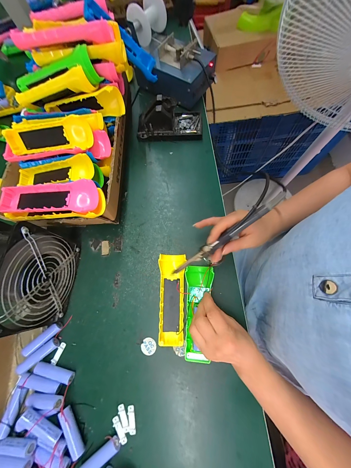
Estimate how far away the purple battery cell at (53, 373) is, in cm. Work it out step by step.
Opposite edges: (35, 366), (73, 379)
Real size ≈ 6.9 cm
Size in the image = √((73 − 35)² + (379 − 366)²) = 40 px
Focal length ≈ 170 px
Distance from the camera = focal length × real size ÷ size in the image = 170 × 6.9 ÷ 40 = 29.3 cm
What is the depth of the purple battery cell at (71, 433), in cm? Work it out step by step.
Opposite edges: (63, 409), (79, 458)
Real size ≈ 8.1 cm
Size in the image = √((79 − 63)² + (458 − 409)²) = 52 px
Distance from the camera = focal length × real size ÷ size in the image = 170 × 8.1 ÷ 52 = 26.5 cm
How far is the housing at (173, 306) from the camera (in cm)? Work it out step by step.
Opposite edges: (173, 254), (170, 347)
Real size ≈ 17.2 cm
Size in the image = √((173 − 170)² + (347 − 254)²) = 93 px
Distance from the camera = focal length × real size ÷ size in the image = 170 × 17.2 ÷ 93 = 31.4 cm
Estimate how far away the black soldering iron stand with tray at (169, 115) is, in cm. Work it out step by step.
Opposite edges: (138, 120), (201, 120)
Real size ≈ 15.0 cm
Size in the image = 201 − 138 = 63 px
Distance from the camera = focal length × real size ÷ size in the image = 170 × 15.0 ÷ 63 = 40.5 cm
